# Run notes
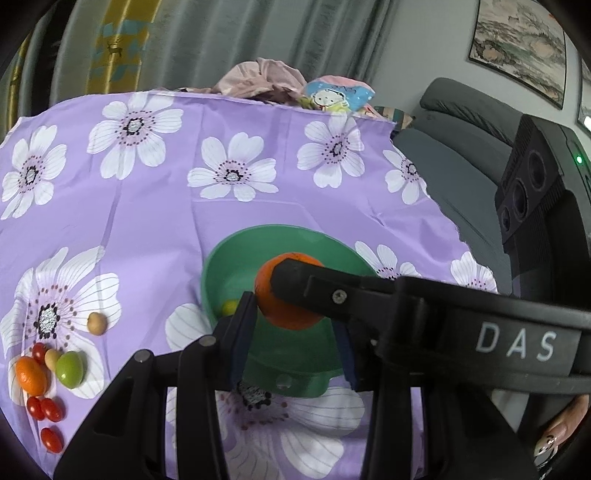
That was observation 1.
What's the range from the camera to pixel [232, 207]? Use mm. ~441 mm
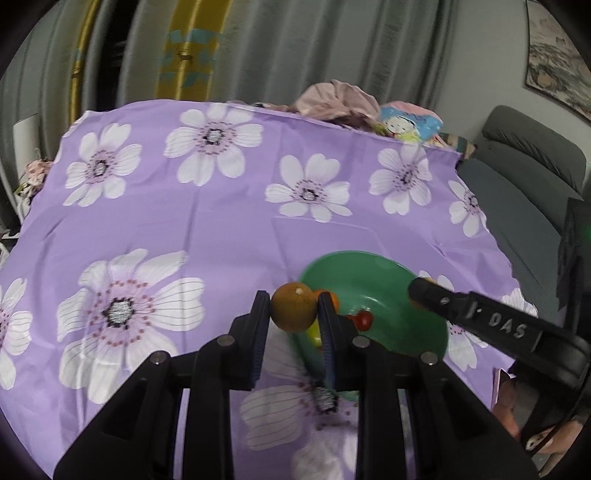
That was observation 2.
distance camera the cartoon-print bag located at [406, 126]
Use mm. ~584 mm
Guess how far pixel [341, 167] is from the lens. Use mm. ~614 mm
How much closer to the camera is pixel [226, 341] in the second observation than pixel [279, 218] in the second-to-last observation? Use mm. 387 mm
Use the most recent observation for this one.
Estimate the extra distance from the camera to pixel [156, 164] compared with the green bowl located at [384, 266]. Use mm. ~131 mm
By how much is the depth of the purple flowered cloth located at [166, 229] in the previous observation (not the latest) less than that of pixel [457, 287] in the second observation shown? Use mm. 141 mm
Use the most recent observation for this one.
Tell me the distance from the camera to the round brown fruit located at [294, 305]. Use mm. ~110 mm
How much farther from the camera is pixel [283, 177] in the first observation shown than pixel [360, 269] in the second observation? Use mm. 298 mm
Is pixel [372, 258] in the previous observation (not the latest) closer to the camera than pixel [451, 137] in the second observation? yep
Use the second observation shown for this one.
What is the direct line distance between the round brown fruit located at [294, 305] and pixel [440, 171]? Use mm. ~764 mm
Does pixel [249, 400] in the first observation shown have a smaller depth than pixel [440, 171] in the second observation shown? yep
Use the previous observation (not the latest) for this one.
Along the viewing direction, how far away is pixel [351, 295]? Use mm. ~71 mm
